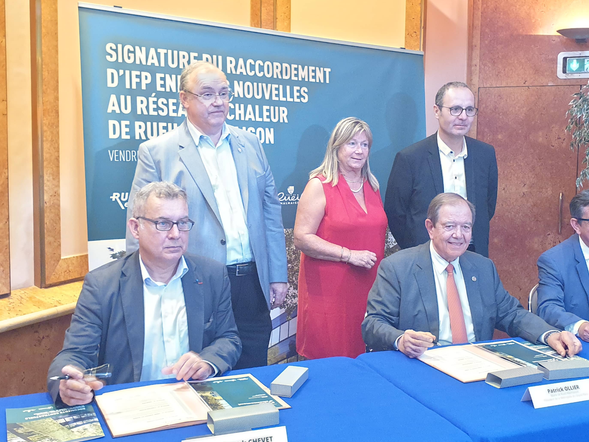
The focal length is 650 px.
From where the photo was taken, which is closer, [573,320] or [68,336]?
[68,336]

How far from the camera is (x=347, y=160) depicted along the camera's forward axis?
3.02 meters

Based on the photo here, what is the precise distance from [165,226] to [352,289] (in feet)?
4.07

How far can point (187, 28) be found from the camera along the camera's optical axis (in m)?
3.31

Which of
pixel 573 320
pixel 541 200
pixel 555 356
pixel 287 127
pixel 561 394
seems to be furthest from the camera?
pixel 541 200

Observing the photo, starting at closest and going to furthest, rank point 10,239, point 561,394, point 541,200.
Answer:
1. point 561,394
2. point 10,239
3. point 541,200

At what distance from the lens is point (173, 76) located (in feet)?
10.7

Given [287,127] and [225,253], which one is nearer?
[225,253]

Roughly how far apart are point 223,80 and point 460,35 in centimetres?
332

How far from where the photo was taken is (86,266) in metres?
3.44

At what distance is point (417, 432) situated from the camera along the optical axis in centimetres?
149

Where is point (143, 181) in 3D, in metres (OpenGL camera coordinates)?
(-0.61, 0.16, -2.67)

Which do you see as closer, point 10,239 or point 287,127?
point 10,239

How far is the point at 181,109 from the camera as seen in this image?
330 cm

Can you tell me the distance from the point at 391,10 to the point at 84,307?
3490 mm

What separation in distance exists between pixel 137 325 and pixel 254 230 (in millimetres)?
865

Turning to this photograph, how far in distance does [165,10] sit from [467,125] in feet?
6.26

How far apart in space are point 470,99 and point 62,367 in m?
2.22

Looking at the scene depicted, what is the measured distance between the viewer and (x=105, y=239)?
3.11m

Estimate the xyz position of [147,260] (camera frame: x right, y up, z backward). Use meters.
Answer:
(-0.46, -0.12, -2.07)

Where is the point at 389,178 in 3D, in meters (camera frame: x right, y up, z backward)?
(0.50, 0.22, -3.39)

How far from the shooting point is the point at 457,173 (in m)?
3.24

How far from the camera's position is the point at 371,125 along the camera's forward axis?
410 cm
